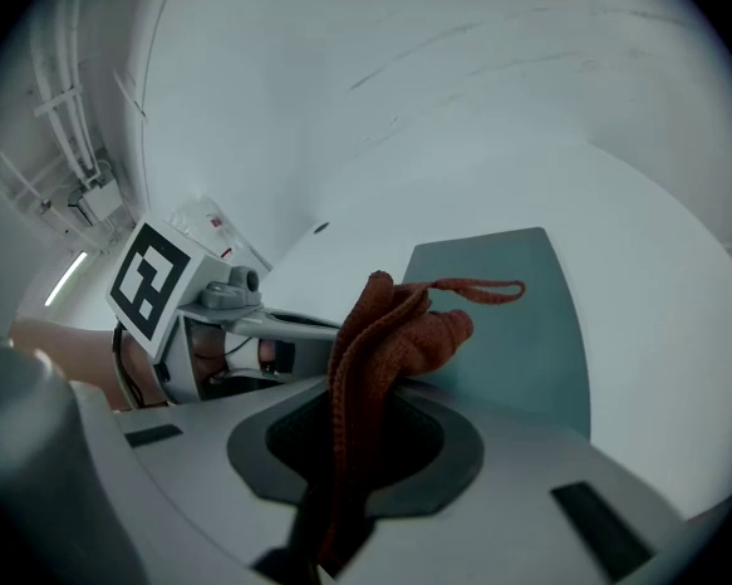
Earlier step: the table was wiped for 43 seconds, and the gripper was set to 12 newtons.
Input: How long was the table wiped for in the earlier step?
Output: 43 seconds
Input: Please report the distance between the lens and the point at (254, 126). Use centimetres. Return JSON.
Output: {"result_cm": 49.4}
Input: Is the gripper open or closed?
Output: Closed on the fabric item
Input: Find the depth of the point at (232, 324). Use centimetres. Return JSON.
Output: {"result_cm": 9.6}
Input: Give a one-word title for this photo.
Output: Grasping
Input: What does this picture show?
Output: A gripper holds a bunched reddish-brown fabric item above a white table with a flat grey-green rectangle on it, while a second device with a black-and-white square marker is at the left.
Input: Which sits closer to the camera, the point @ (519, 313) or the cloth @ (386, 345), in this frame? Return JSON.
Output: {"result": "cloth"}
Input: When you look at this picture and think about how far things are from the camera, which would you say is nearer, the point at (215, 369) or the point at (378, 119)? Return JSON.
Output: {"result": "point at (215, 369)"}
